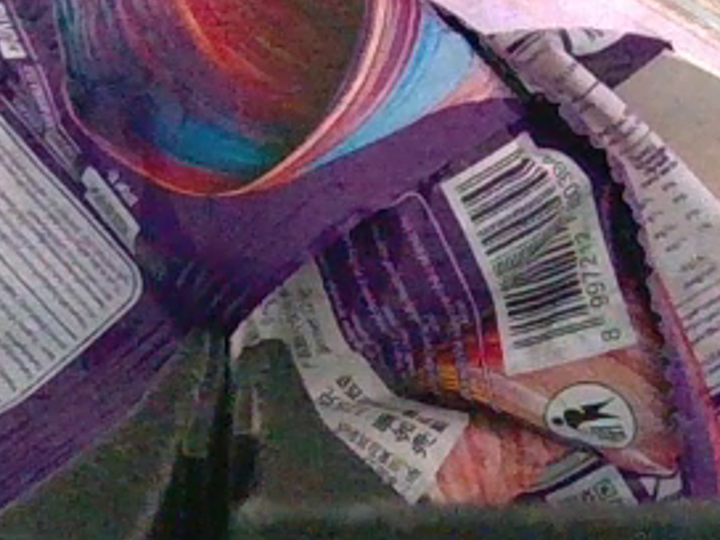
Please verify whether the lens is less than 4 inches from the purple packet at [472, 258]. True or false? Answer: False
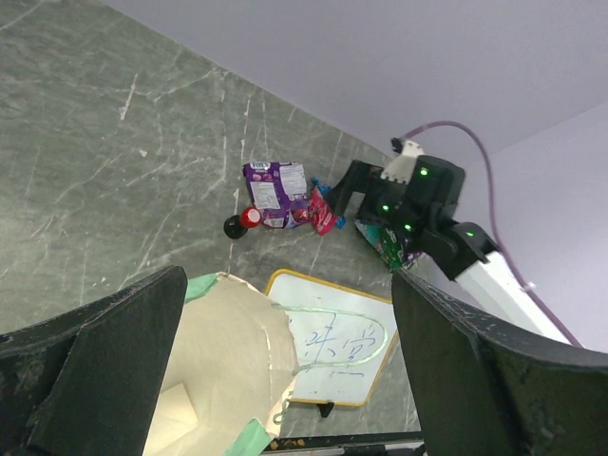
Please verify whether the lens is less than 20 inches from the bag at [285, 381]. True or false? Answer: True
